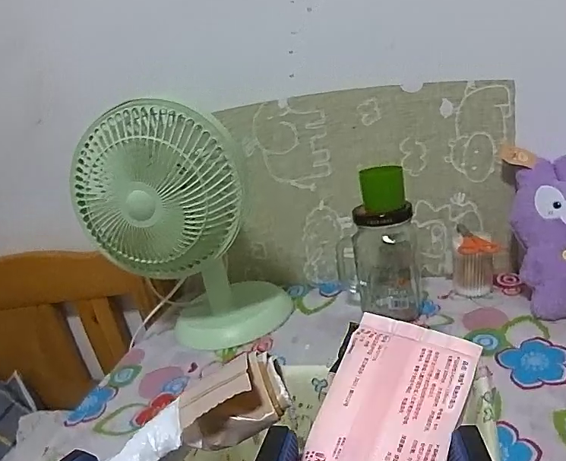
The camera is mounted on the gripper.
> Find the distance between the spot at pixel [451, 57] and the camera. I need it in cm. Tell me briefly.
Somewhere near 57.2 centimeters.
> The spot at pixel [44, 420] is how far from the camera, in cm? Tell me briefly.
68.1 centimeters, roughly.
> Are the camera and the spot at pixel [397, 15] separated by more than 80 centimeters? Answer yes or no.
No.
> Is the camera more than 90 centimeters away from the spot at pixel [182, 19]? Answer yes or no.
No.
